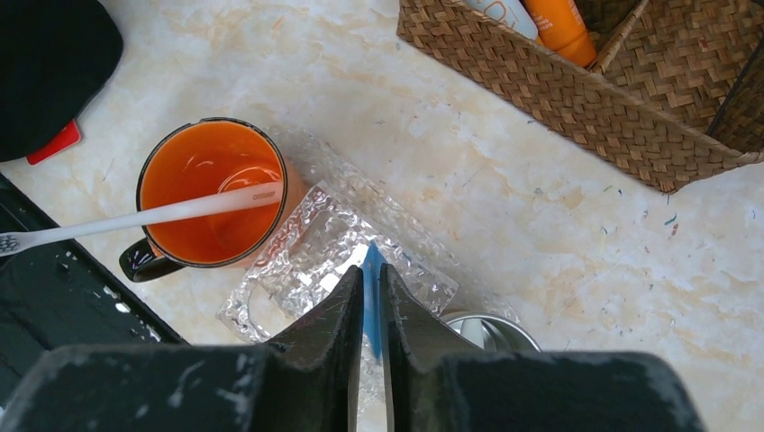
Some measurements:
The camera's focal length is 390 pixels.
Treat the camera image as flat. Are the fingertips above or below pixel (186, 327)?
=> In the camera image, the fingertips are above pixel (186, 327).
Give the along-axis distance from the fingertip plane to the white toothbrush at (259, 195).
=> 102 millimetres ahead.
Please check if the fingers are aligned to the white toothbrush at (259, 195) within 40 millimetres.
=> no
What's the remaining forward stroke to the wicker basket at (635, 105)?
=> Approximately 124 millimetres.
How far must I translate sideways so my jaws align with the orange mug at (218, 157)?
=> I'd say 107 millimetres to the left.
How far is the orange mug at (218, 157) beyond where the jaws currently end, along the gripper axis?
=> Approx. 122 millimetres.
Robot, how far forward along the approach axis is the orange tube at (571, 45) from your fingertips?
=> 204 millimetres ahead.
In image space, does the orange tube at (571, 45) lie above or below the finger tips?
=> The orange tube at (571, 45) appears above the finger tips in the photo.
